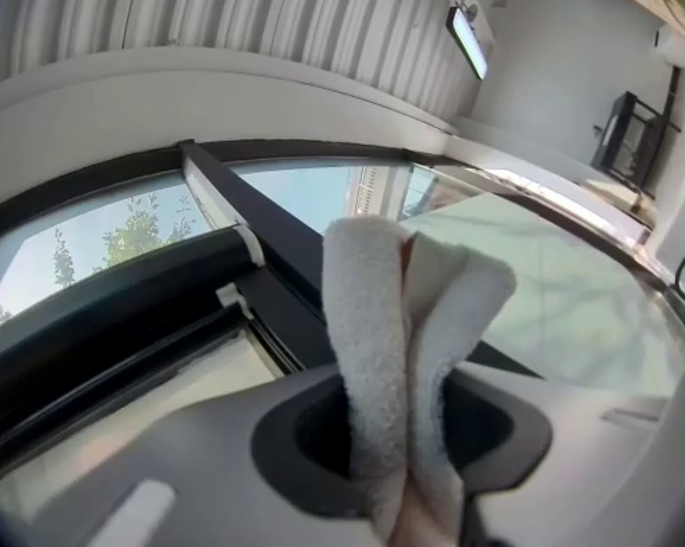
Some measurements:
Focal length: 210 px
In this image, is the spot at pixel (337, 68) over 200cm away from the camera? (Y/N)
N.
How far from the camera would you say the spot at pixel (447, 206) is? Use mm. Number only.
710
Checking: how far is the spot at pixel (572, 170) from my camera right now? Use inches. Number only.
49.2
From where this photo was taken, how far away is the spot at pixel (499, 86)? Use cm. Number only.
166.2
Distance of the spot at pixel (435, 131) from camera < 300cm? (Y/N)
Y.
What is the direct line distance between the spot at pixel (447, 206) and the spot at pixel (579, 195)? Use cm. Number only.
187.8
